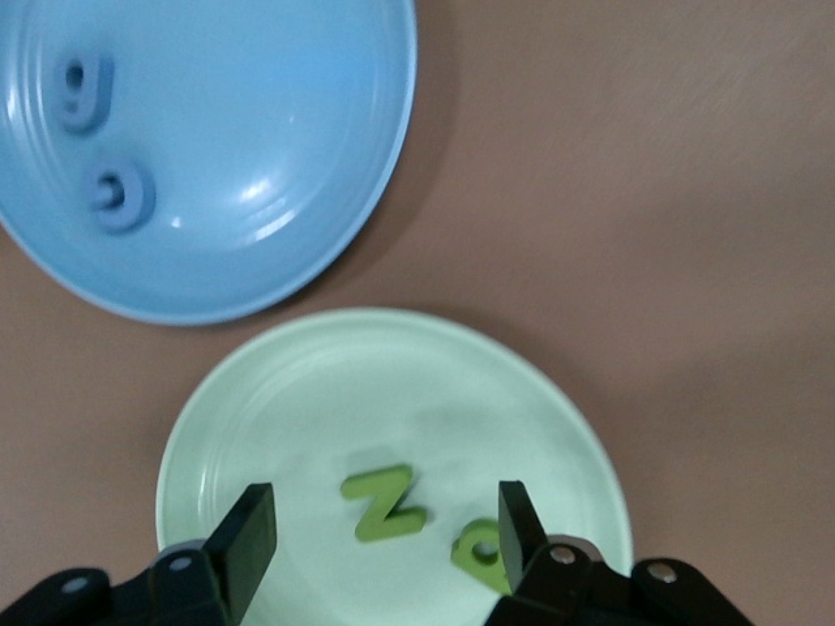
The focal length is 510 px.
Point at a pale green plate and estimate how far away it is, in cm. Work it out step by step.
Pixel: (341, 394)
Endpoints: (162, 467), (611, 467)
Apparent size = 611 − 162 = 449 px
Real size ≈ 18.6 cm
Depth = focal length × real size ÷ apparent size = 510 × 18.6 ÷ 449 = 21.1 cm
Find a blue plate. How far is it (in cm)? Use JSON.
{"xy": [256, 114], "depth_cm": 21.6}
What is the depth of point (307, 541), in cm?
23.8
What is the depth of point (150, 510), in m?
0.256
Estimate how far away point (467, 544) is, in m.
0.215
